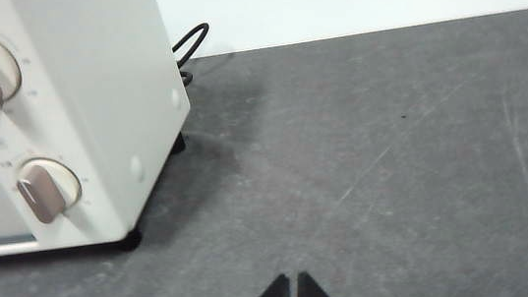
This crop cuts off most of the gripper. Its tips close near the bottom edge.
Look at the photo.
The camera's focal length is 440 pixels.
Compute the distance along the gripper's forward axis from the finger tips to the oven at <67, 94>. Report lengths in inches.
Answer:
5.7 inches
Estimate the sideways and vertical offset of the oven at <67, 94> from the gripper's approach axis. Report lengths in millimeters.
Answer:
left by 125 millimeters, then up by 28 millimeters
